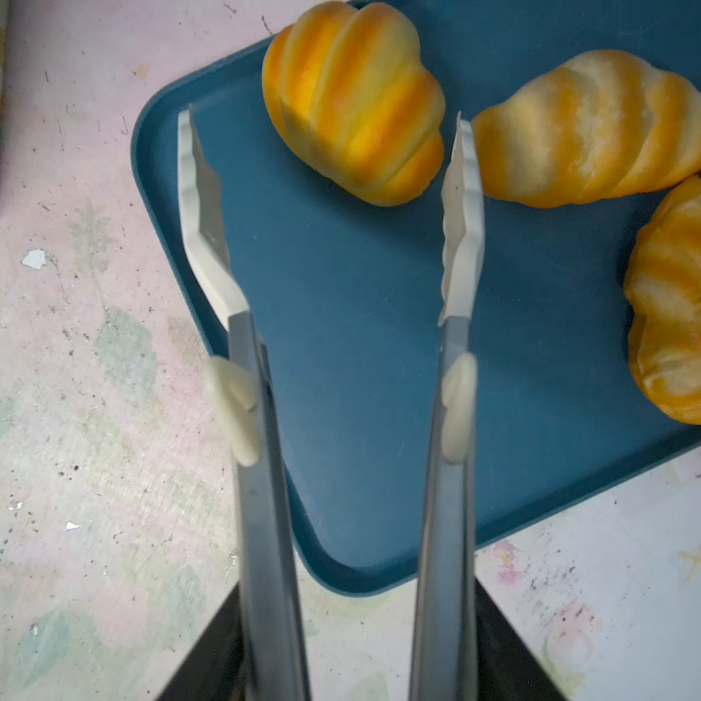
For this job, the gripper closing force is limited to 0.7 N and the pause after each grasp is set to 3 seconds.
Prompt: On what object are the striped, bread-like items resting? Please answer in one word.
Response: Tray

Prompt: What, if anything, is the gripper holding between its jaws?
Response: The gripper is holding nothing between its jaws.

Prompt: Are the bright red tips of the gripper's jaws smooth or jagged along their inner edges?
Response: The tips of the jaws are off-white rather than bright red, and their inner edges are jagged.

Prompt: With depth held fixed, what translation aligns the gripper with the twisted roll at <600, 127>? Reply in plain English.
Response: The lateral and vertical move bringing the gripper in line with the twisted roll at <600, 127> is 11.3 centimetres right and 9.8 centimetres up.

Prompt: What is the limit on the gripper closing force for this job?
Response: The gripper closing force is limited to 0.7 N.

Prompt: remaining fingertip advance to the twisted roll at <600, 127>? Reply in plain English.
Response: Along where the gripper points, the separation between its tips and the twisted roll at <600, 127> is 13.9 centimetres.

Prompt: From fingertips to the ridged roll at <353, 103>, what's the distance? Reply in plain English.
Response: Straight-line range from the fingertips to the ridged roll at <353, 103>: 16.3 centimetres.

